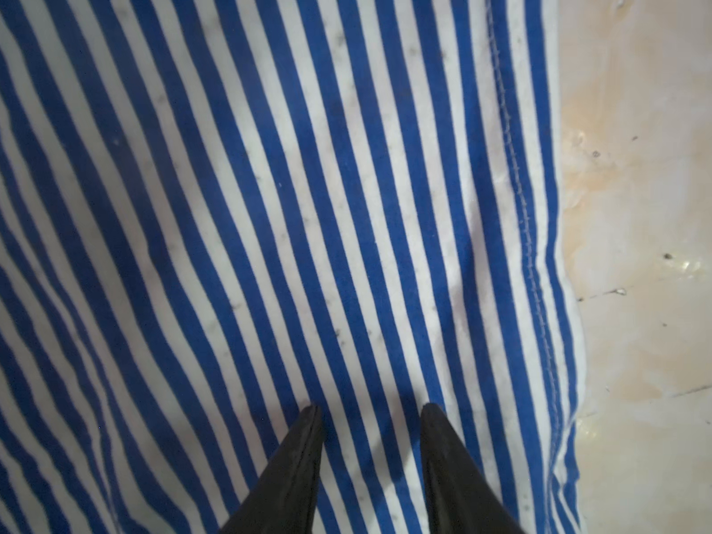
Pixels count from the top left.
With respect to the gripper tips, the lateral displacement of the striped cloth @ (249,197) is 1.3 inches left.
The vertical component of the striped cloth's offset from the gripper axis, in the wrist image, is 2.5 inches up.
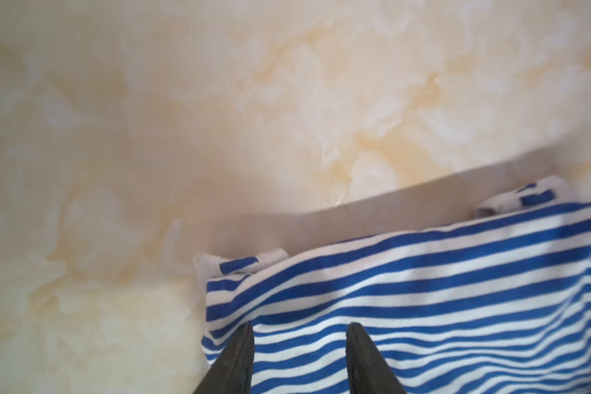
With respect to the gripper tips, the lateral displacement of the striped cloth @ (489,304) is 3.5 inches right.
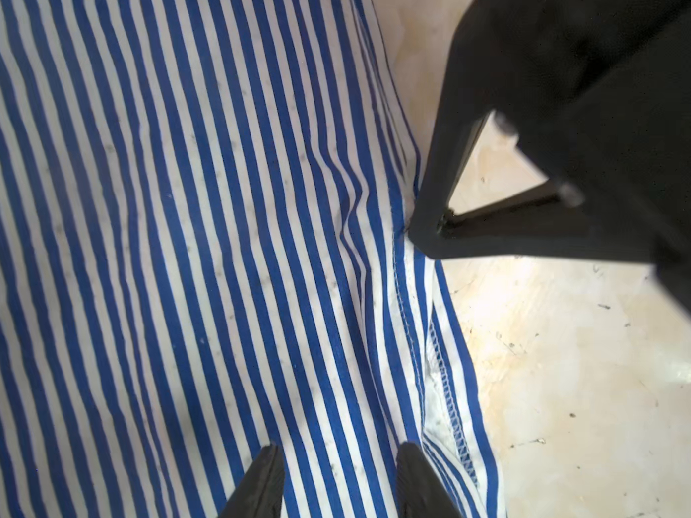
With respect to the gripper tips, the lateral displacement of the striped cloth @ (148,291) is 3.1 inches left.
